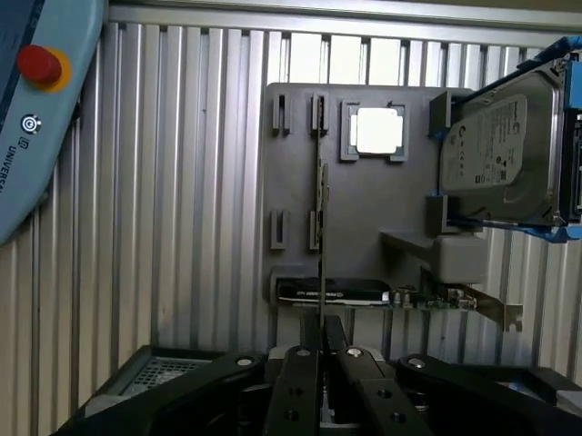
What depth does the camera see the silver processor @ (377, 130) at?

33.8 cm

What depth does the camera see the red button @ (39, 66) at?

28.6 cm

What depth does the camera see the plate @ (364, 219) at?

35.5 cm

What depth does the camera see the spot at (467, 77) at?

35.8 cm

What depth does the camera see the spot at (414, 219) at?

35.7 cm

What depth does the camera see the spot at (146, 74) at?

34.8 cm

